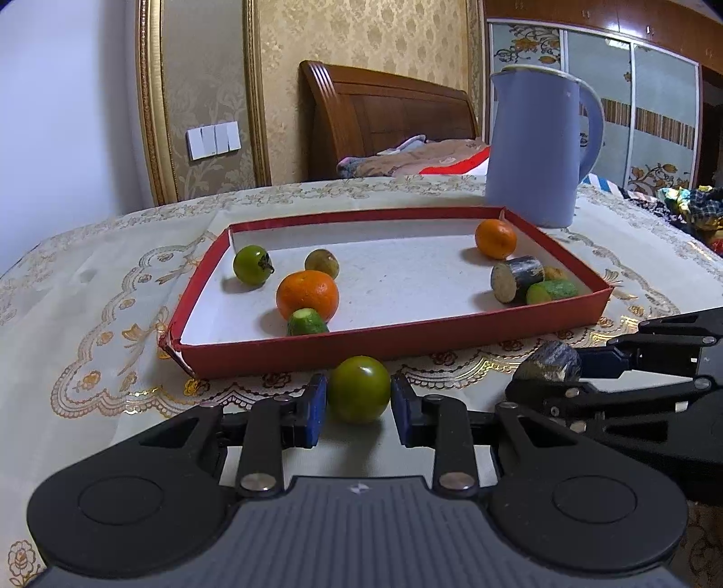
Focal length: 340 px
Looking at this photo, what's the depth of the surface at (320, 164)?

47.0 in

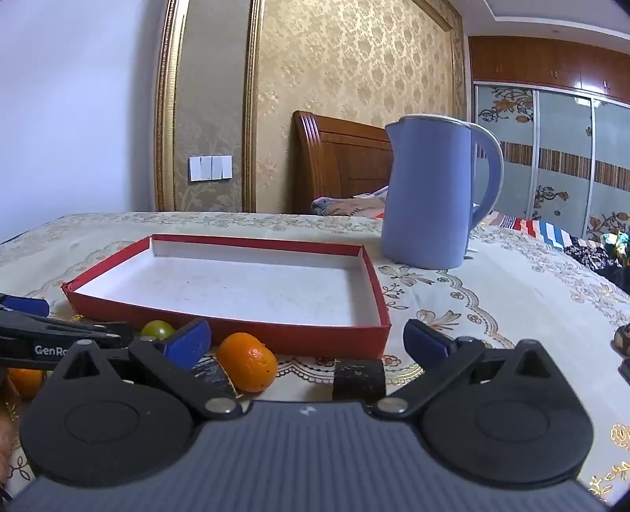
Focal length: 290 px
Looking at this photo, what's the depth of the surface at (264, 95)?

44.6 in

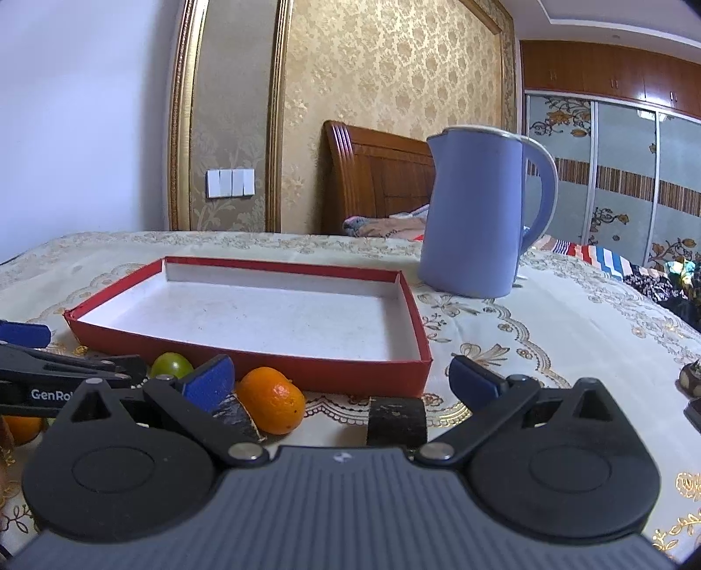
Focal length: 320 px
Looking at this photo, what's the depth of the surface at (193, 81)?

32.1 in

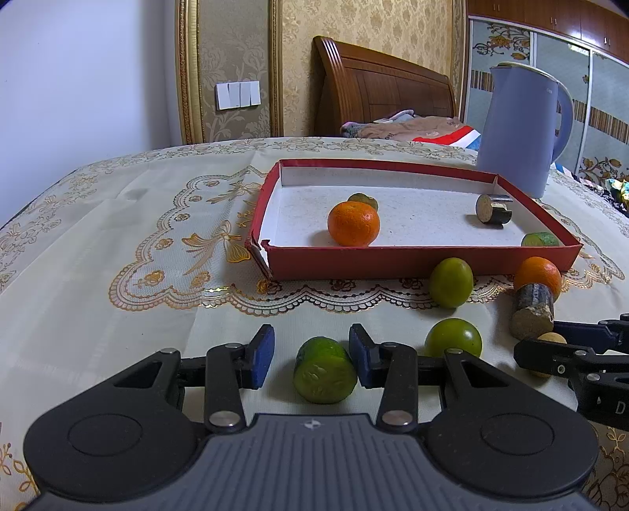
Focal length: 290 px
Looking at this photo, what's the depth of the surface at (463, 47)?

83.0 in

